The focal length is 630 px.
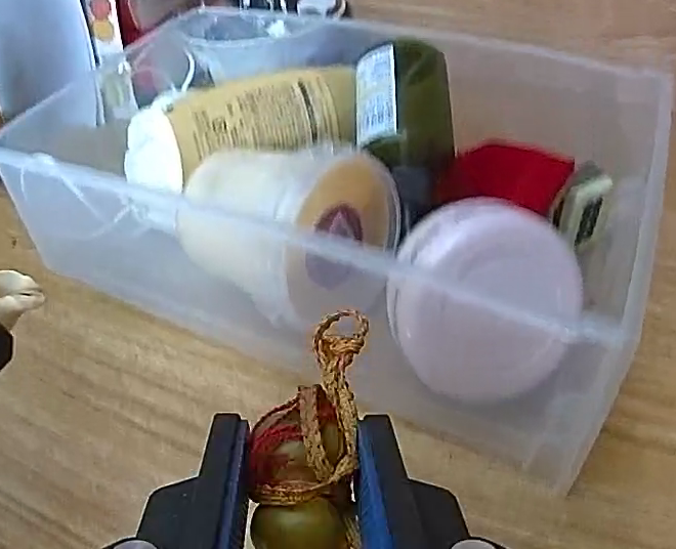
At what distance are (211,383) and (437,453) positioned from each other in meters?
0.09

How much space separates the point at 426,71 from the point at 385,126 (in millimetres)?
33

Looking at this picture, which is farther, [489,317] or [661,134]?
[661,134]

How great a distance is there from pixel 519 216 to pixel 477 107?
0.409 ft

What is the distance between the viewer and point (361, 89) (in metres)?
0.26

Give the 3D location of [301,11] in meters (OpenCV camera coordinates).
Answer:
(-0.020, -0.160, 0.363)

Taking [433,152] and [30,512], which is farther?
[433,152]

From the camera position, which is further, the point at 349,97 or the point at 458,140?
the point at 458,140

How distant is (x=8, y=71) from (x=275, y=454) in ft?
1.36

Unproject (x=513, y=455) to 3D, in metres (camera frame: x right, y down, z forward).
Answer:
(0.057, 0.058, 0.192)

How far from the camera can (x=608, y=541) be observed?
0.573 ft

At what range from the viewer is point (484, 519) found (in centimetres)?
18.6

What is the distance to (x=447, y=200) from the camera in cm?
25.1

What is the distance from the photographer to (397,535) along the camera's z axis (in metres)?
0.08

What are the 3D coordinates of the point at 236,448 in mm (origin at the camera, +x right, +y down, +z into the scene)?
(-17, 29, 103)

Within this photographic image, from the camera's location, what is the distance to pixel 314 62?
12.65 inches

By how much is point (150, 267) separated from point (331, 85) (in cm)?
11.9

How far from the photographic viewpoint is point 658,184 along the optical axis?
17.9cm

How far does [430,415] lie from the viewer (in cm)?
20.2

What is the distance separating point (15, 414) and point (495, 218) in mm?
192

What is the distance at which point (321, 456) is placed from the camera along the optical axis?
0.11 metres

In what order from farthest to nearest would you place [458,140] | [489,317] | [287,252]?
[458,140], [287,252], [489,317]

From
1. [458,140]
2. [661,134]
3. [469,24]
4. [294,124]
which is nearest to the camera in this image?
[661,134]
